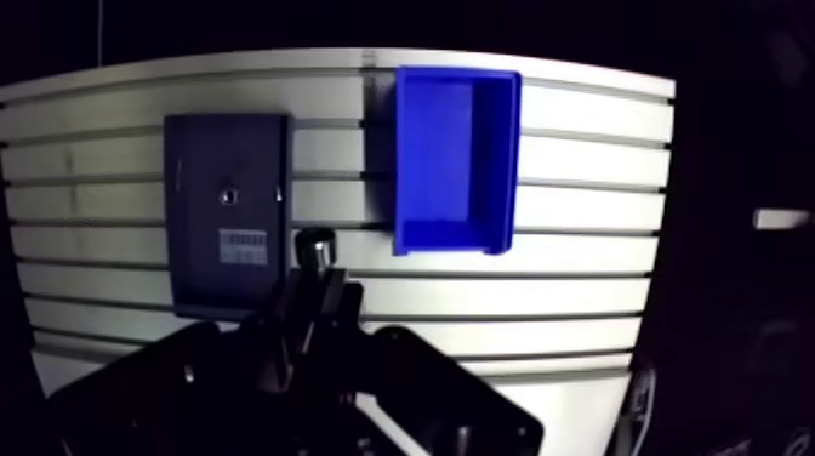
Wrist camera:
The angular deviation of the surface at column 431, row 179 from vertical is 89°.
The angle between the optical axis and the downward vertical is 15°.
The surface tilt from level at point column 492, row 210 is 82°.
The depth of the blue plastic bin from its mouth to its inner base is 7.2 cm.
